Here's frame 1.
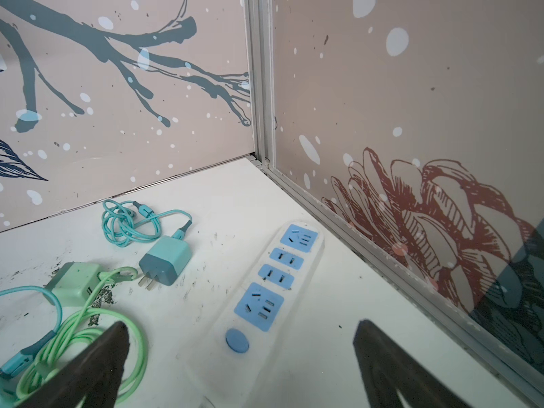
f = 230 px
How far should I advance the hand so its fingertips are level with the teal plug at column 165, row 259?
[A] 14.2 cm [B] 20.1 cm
A

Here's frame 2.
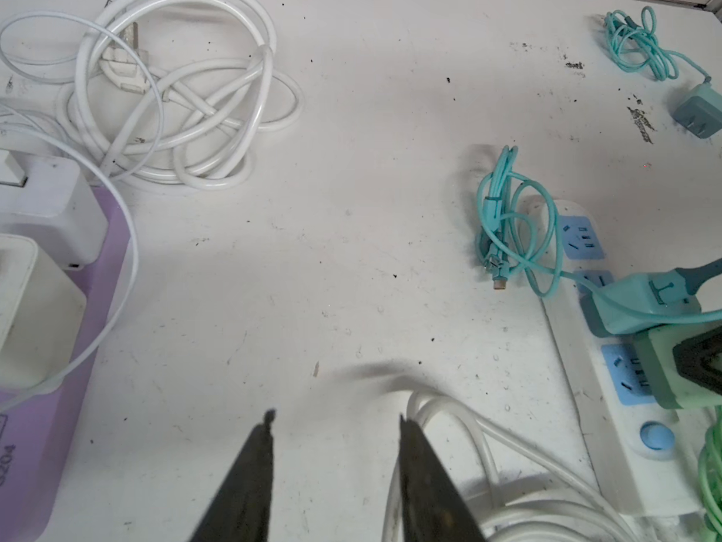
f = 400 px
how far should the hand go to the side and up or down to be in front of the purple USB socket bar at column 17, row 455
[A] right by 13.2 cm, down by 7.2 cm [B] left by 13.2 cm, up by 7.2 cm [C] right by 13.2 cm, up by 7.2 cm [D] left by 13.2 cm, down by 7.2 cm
D

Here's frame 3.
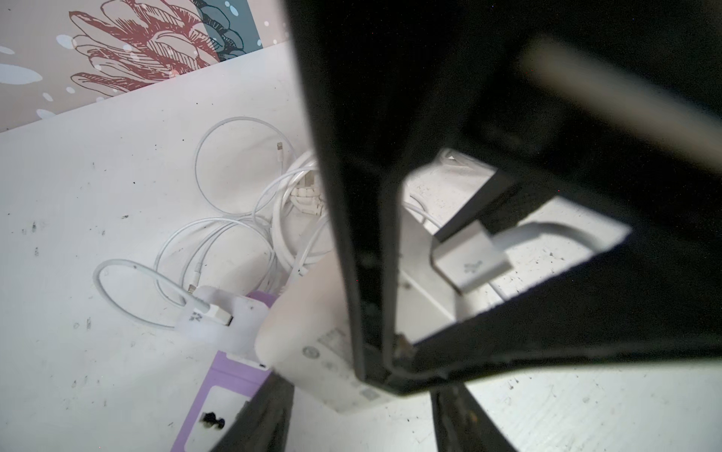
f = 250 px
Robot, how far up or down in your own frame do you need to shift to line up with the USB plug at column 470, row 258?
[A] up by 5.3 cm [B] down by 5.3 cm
A

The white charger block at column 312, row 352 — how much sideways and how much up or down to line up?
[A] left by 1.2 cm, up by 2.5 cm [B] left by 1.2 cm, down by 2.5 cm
A

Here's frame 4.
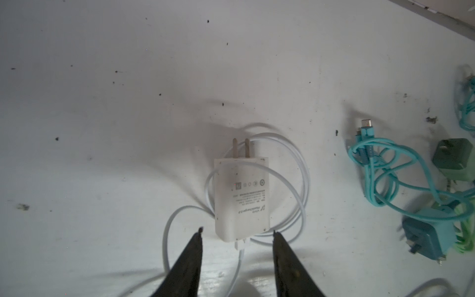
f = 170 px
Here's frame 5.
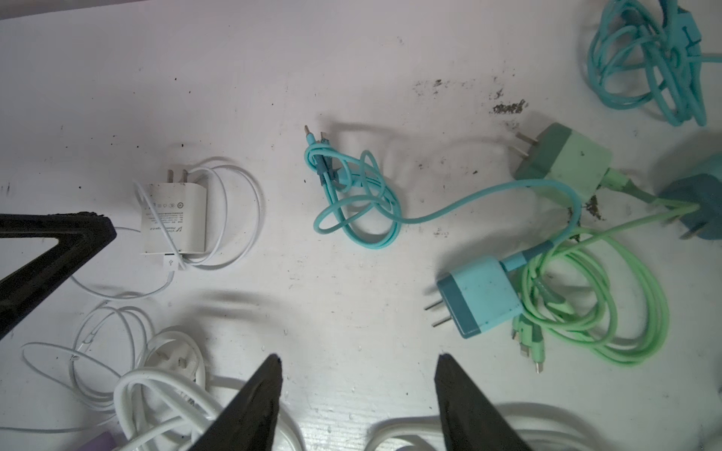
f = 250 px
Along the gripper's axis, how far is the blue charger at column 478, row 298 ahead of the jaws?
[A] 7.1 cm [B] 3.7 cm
A

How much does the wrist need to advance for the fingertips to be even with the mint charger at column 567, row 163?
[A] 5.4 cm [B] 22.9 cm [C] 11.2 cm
C

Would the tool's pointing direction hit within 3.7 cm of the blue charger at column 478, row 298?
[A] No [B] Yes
A

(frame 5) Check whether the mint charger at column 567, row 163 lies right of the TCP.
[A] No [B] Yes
B

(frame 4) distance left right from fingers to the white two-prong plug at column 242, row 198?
right by 0.6 cm

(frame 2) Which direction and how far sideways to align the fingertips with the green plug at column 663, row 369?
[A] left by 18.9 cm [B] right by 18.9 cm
B

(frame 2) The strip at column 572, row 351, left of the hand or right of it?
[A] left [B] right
B

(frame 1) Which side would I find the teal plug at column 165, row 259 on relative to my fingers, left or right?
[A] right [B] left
B

